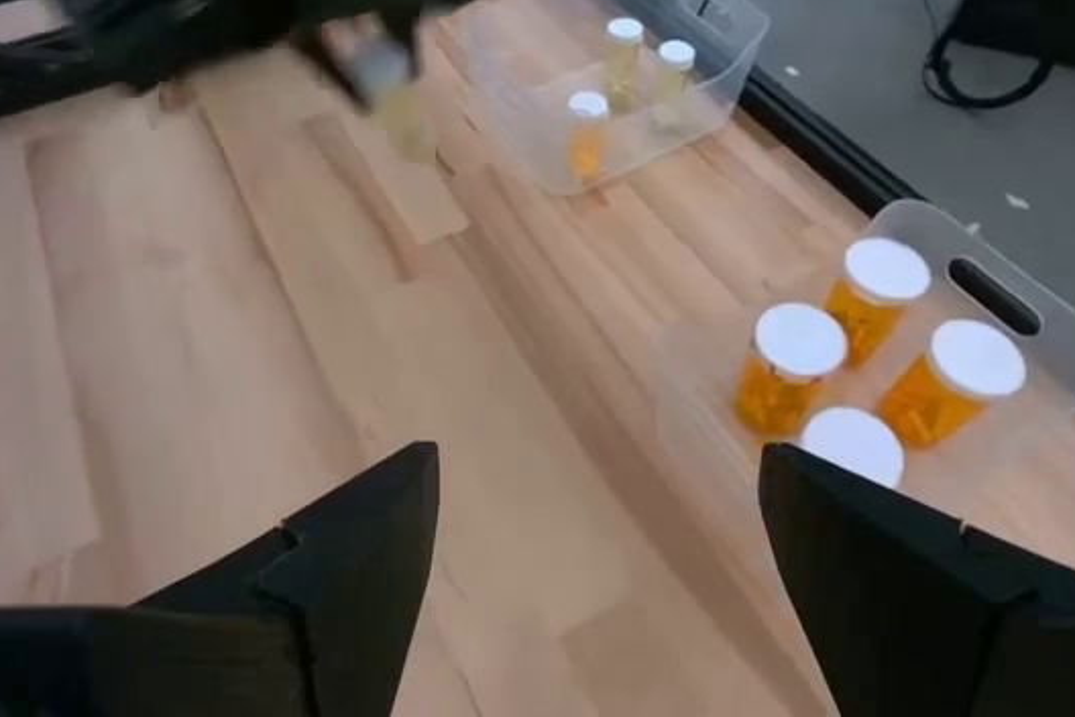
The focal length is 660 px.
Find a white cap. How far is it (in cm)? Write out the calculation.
Location: (845, 438)
Endpoints: (811, 420), (903, 462)
Span in the image = √((903 - 811)² + (462 - 420)²) = 101 px
Actual span ≈ 4.4 cm
Depth = focal length × actual span / span in the image = 660 × 4.4 / 101 = 28.8 cm
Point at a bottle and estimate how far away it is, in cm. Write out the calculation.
Location: (587, 104)
Endpoints: (589, 92), (589, 182)
Span in the image = 182 - 92 = 90 px
Actual span ≈ 6.4 cm
Depth = focal length × actual span / span in the image = 660 × 6.4 / 90 = 46.9 cm
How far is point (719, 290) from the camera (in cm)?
44.2
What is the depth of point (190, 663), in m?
0.043
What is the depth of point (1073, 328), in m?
0.330
